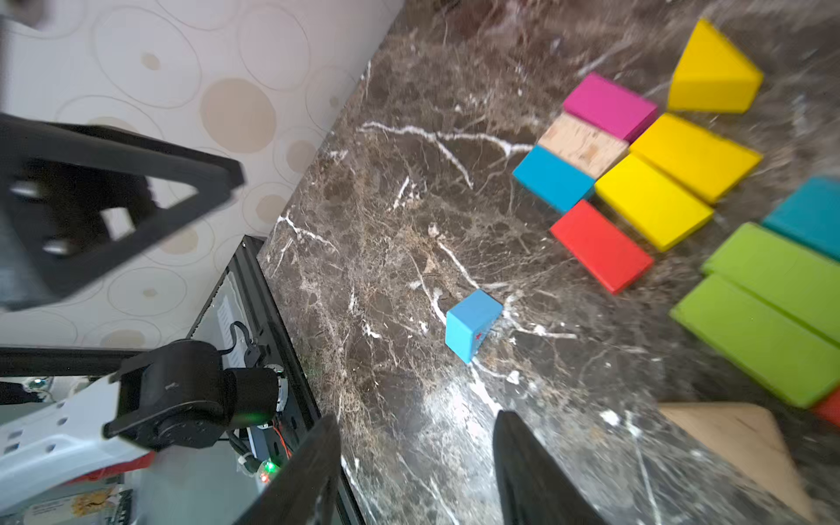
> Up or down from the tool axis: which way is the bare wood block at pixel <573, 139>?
up
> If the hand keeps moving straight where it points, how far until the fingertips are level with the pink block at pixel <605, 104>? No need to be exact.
19 cm
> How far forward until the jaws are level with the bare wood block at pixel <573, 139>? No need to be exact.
19 cm
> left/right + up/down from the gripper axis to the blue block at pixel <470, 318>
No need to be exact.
right by 4 cm, down by 6 cm
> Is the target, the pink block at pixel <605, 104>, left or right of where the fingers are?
right
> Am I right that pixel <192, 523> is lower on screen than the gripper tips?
yep
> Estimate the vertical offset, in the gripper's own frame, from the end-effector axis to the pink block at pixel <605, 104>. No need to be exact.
up by 9 cm
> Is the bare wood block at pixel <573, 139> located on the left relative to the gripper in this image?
nope
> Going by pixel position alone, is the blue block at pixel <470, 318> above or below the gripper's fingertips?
above
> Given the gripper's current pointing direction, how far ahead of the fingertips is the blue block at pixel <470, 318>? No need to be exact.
13 cm
